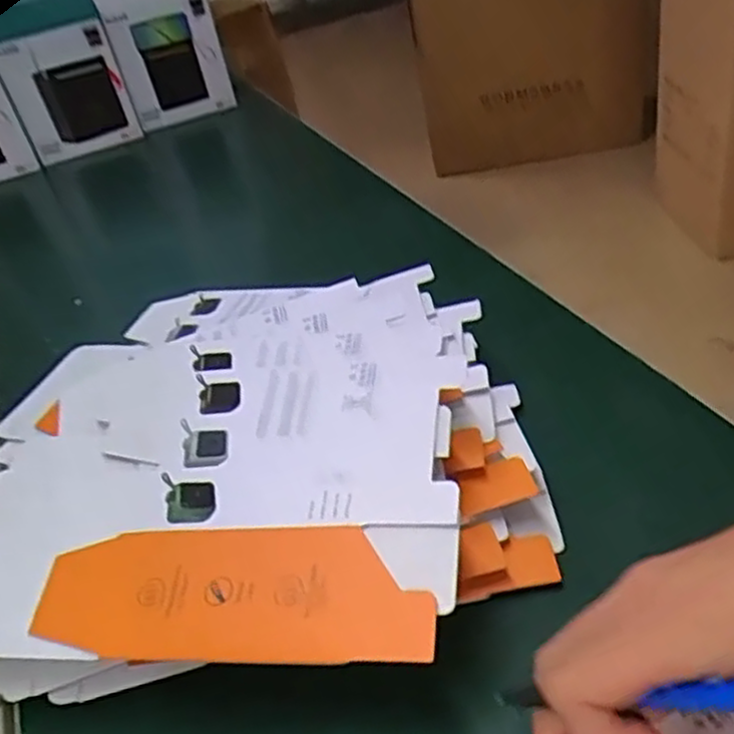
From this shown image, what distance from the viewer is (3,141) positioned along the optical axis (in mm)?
993

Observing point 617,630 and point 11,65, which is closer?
point 617,630

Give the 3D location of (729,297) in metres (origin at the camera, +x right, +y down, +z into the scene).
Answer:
(0.785, -0.151, 1.634)

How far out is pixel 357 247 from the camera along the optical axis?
1310 millimetres

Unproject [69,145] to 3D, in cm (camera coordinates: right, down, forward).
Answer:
(-37.8, -28.1, 101.7)

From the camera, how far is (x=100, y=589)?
1.156ft

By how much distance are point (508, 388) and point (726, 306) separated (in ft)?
4.346

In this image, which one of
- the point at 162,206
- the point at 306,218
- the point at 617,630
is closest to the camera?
the point at 617,630

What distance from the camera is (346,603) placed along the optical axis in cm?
31.7

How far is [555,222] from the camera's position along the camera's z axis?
1.816 metres

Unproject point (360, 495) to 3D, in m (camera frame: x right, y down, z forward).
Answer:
(-0.003, 0.059, 0.349)

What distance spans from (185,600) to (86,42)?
85.0cm

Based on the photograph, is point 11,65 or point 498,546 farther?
point 11,65

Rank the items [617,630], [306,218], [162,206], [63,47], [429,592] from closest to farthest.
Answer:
[617,630] < [429,592] < [63,47] < [162,206] < [306,218]

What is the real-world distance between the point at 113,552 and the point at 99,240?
0.818m

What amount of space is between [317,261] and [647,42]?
1699 mm

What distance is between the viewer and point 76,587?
35.7 centimetres

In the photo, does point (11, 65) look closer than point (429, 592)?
No

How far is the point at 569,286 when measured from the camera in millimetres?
1766

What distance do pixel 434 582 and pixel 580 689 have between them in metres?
0.084

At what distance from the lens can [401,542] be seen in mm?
329

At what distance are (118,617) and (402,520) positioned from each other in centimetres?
13.2

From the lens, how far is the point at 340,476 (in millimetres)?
357
